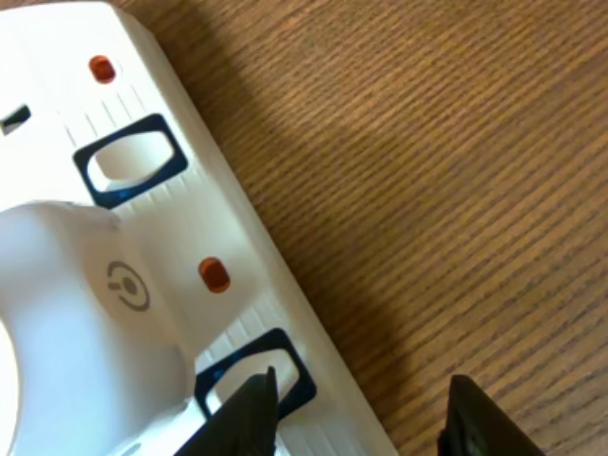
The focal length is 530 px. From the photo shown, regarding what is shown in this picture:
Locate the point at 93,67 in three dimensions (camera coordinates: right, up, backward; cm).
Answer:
(-4.7, 3.6, -12.2)

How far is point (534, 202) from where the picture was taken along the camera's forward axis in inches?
4.33

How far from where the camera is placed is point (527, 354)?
10.9cm

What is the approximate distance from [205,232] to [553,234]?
2.90 inches

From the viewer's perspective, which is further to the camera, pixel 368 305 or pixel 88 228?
pixel 368 305

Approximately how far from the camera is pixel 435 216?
0.116 meters

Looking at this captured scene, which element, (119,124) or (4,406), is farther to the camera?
(119,124)

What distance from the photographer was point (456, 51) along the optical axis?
4.62 inches

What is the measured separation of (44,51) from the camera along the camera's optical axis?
122 millimetres

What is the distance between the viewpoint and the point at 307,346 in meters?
0.105

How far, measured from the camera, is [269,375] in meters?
0.095

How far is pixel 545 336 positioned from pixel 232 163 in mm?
83

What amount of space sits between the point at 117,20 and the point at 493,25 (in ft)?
0.285

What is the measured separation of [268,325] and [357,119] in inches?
2.06

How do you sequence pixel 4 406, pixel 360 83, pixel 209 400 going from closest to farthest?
pixel 4 406 < pixel 209 400 < pixel 360 83

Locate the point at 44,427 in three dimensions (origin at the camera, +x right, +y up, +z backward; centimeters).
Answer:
(-3.5, -2.7, -7.7)

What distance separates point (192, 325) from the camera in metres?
0.105

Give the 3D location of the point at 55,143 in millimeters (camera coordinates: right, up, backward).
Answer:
(-53, 18, -118)

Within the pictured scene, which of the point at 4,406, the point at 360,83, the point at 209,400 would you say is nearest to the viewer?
the point at 4,406

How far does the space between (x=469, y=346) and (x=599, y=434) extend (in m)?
0.031

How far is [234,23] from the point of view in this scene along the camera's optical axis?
0.444 feet

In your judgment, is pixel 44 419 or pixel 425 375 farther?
pixel 425 375

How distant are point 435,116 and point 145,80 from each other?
66 millimetres
